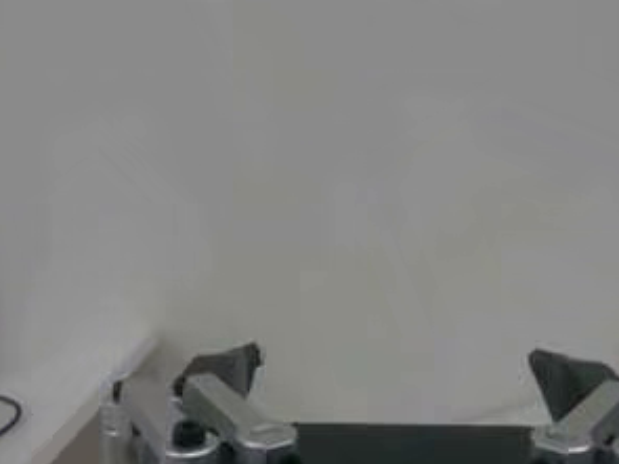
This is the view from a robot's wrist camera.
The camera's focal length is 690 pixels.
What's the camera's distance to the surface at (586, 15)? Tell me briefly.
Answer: From where the picture was taken, the surface at (586, 15) is about 61.8 cm away.
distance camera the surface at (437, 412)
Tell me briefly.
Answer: The z-distance from the camera to the surface at (437, 412) is 74.0 cm.
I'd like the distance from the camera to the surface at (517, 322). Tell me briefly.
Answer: Seen from the camera, the surface at (517, 322) lies at a depth of 70.3 cm.
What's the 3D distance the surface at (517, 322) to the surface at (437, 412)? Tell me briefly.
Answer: The surface at (517, 322) and the surface at (437, 412) are 13.1 cm apart.
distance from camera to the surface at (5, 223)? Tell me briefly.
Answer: From where the picture was taken, the surface at (5, 223) is about 78.3 cm away.
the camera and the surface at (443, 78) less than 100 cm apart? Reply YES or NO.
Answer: YES
